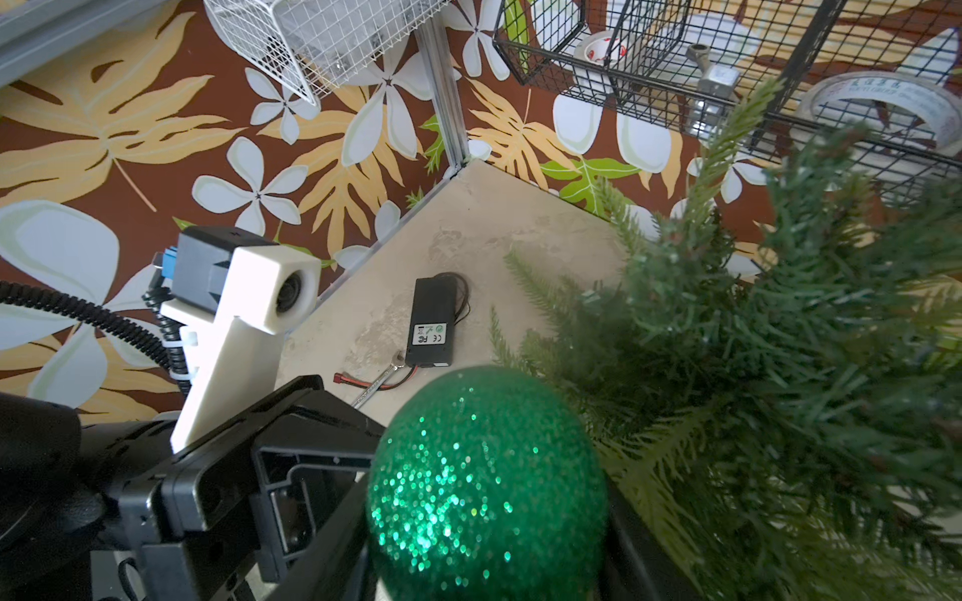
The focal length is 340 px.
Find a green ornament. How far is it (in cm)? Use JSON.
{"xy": [489, 495], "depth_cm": 6.3}
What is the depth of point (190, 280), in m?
0.137
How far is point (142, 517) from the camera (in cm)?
11.4
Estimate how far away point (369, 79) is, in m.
0.540
